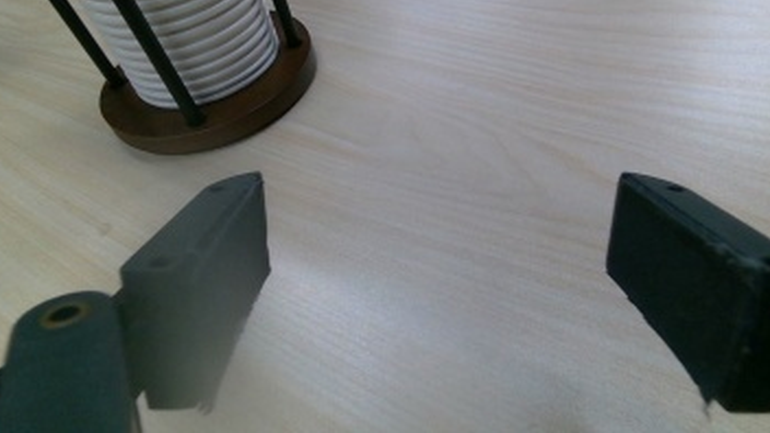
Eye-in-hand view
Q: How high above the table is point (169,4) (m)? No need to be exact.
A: Roughly 0.06 metres.
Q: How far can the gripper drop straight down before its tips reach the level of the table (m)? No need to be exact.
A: Roughly 0.05 metres.
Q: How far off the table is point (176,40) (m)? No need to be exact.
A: Roughly 0.05 metres.
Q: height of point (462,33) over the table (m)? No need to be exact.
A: Roughly 0.00 metres.
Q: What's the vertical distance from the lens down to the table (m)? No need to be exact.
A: Roughly 0.14 metres.
